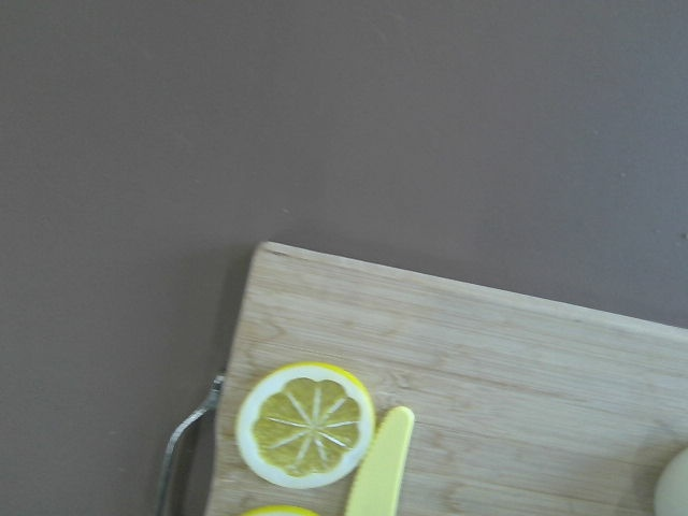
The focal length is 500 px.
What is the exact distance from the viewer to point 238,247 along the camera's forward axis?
0.709 ft

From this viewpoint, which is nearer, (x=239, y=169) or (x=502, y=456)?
(x=239, y=169)

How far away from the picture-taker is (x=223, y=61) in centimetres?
20.2

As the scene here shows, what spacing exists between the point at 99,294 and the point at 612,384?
235 millimetres

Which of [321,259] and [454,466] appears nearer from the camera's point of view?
[321,259]

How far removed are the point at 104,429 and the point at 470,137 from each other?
20.9 cm

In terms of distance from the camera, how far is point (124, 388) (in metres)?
0.224

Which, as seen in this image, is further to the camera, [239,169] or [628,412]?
[628,412]

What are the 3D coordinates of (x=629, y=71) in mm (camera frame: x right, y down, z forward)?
(122, -82, 214)

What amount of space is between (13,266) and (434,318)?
0.593 feet

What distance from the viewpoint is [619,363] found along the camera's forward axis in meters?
0.231

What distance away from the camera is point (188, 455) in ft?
0.753

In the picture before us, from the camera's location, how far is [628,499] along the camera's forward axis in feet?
0.799

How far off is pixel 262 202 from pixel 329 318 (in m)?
0.057

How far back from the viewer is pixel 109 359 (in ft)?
0.727

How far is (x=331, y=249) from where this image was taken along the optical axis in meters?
0.219

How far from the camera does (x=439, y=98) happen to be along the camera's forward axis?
0.690ft

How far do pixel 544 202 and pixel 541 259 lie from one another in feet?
0.086

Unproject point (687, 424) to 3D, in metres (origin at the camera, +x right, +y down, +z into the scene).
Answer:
(0.164, 0.078, 0.238)

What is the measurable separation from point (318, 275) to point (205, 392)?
0.257 feet

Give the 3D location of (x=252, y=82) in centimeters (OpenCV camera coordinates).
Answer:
(-3.8, -7.3, 20.5)
